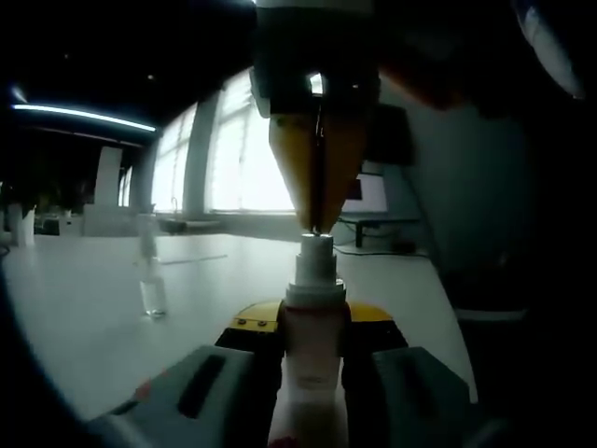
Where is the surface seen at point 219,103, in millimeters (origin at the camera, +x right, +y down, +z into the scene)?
(-1131, -1484, 2161)

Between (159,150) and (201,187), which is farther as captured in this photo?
(159,150)

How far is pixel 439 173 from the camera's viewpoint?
841mm

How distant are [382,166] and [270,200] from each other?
0.967 m

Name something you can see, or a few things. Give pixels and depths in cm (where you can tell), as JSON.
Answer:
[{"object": "clear cover", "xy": [152, 297]}, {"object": "white counter", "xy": [85, 299]}, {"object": "pump bottle", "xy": [313, 327], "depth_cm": 8.2}]

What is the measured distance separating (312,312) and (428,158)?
1.120 m

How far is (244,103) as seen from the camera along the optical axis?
6.353 ft

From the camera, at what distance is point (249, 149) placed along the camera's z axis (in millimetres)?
1822

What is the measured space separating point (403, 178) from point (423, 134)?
297 mm

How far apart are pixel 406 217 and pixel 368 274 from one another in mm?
764

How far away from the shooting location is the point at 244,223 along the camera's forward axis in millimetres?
1716

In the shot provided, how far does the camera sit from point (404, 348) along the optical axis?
5.3 centimetres

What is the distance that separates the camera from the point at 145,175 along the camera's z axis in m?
3.369

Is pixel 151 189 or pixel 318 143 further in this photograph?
pixel 151 189

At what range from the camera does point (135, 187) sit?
375.8 cm

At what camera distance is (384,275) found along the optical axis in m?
0.369

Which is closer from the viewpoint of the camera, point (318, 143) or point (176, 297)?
point (318, 143)

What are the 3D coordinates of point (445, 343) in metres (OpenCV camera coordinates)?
(0.127, 0.117, 0.113)
